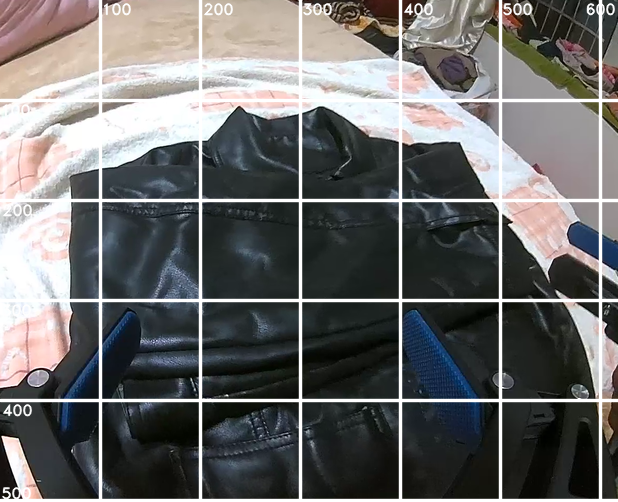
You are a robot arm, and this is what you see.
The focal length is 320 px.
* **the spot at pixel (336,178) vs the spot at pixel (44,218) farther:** The spot at pixel (336,178).
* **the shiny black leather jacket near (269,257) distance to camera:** 9 inches.
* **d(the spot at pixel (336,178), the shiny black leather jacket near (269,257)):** 6 inches.
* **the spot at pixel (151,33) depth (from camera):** 24 inches.
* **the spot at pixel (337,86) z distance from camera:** 20 inches.
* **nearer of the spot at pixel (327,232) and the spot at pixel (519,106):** The spot at pixel (327,232).
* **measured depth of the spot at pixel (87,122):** 12 inches.
